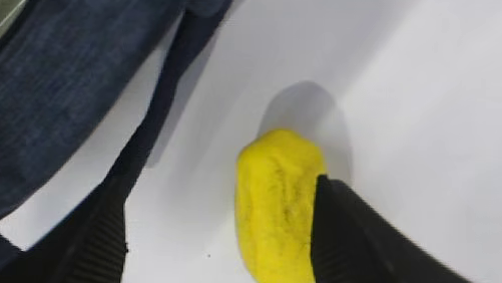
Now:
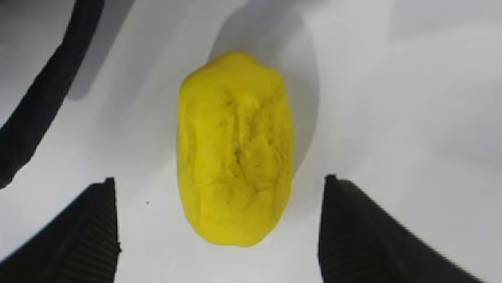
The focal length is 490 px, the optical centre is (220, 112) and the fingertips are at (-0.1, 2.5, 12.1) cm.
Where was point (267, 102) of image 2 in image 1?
[309, 170]
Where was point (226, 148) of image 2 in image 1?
[276, 208]
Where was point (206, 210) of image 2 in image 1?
[262, 260]
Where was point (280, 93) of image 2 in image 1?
[319, 162]
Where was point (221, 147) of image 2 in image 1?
[273, 207]
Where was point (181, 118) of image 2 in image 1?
[239, 184]
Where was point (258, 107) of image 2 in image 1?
[301, 174]
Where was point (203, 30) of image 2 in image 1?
[255, 110]
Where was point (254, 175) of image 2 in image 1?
[300, 230]
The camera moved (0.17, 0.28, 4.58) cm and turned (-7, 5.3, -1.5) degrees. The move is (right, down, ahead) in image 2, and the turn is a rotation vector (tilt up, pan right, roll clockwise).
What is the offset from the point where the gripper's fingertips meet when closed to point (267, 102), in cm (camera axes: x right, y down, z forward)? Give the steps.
Same point in image 1: (309, 170)
Lens distortion: small
Without the rotation = (309, 170) rotated by (7, -5.3, 1.5) degrees = (262, 111)
Disparity in y = 111 - 102 = 9 px, too small to triangulate
Estimated depth ≈ 17.4 cm
Right of the camera = (x - centre x) × depth / focal length = (267 - 220) × 17.4 / 490 = 1.7 cm
Down from the camera = (y - centre y) × depth / focal length = (102 - 112) × 17.4 / 490 = -0.4 cm
Offset = (right, down, depth) - fingertips = (1.7, -0.4, 17.4) - (-0.1, 2.5, 12.1) = (1.8, -2.9, 5.3) cm
Is that point where the fingertips would close? no
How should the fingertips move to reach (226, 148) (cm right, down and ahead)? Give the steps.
Same point in image 1: (276, 208)
Lens distortion: small
Without the rotation = (276, 208) rotated by (7, -5.3, 1.5) degrees = (228, 147)
Disparity in x = 228 - 226 = 2 px, too small to triangulate
Estimated depth ≈ 17.1 cm
Right of the camera = (x - centre x) × depth / focal length = (226 - 220) × 17.1 / 490 = 0.2 cm
Down from the camera = (y - centre y) × depth / focal length = (148 - 112) × 17.1 / 490 = 1.3 cm
Offset = (right, down, depth) - fingertips = (0.2, 1.3, 17.1) - (-0.1, 2.5, 12.1) = (0.3, -1.2, 5.0) cm
Is that point where the fingertips would close? no
